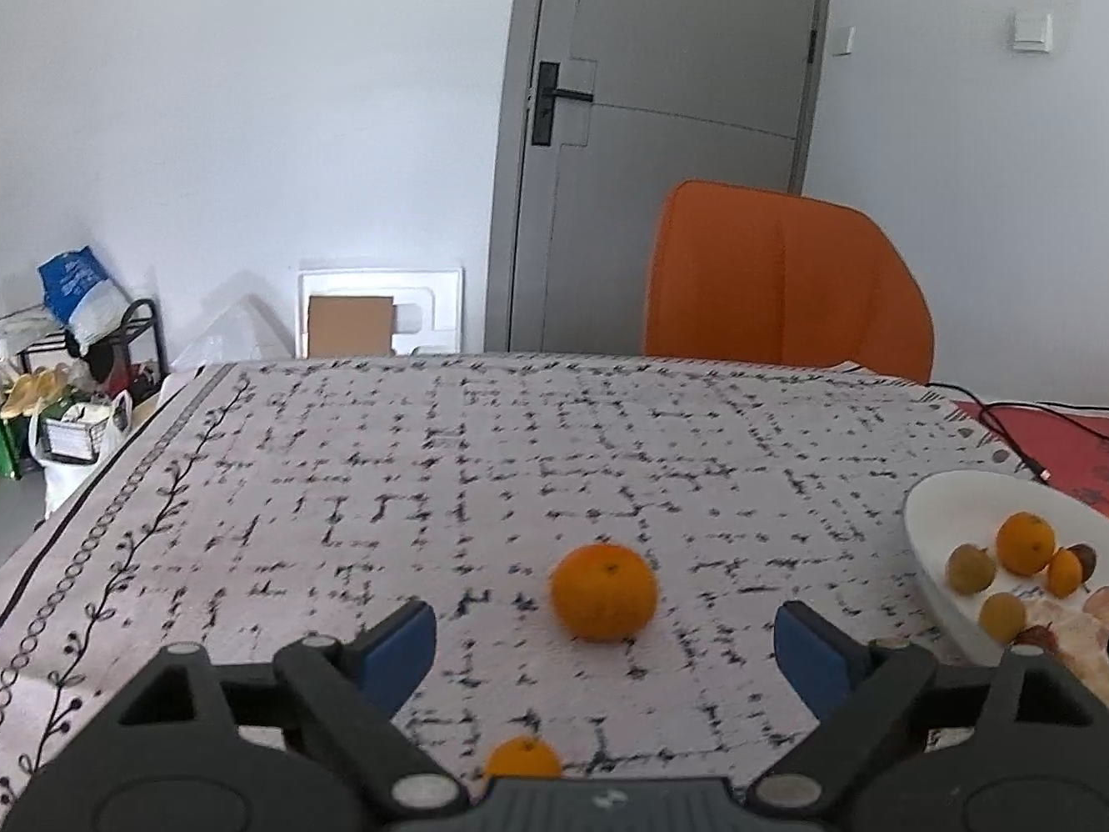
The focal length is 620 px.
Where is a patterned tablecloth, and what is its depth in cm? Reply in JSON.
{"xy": [323, 507], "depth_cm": 29.4}
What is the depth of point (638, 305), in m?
1.74
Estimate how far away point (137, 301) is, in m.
1.27
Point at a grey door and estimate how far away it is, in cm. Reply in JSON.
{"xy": [665, 115], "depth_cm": 148.8}
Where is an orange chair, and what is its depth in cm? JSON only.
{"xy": [781, 282], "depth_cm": 82.0}
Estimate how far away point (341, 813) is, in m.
0.05
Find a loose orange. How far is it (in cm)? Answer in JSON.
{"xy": [604, 592], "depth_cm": 23.4}
